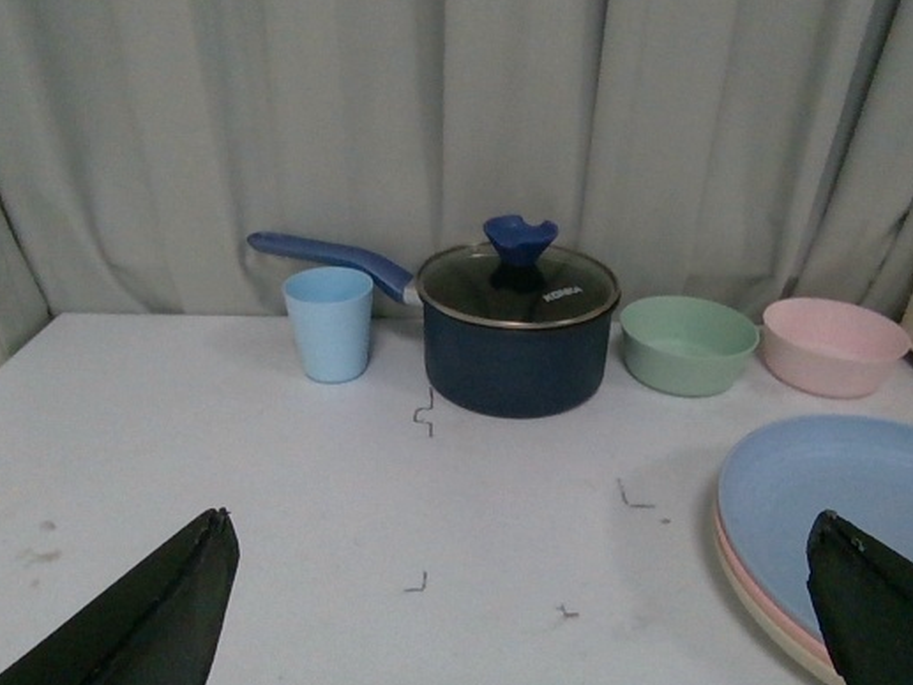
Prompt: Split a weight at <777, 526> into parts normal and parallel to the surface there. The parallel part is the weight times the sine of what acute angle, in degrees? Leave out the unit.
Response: 21

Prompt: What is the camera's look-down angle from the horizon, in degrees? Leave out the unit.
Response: 28

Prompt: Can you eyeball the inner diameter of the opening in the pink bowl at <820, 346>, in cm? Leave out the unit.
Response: 10.9

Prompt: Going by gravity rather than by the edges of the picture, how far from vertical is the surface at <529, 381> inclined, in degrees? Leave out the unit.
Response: 8

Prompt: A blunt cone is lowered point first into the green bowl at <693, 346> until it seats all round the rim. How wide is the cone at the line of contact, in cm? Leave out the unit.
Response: 11.0

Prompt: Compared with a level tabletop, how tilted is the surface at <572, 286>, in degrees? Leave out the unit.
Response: 9

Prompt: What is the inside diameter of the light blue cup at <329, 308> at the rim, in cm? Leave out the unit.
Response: 6.6

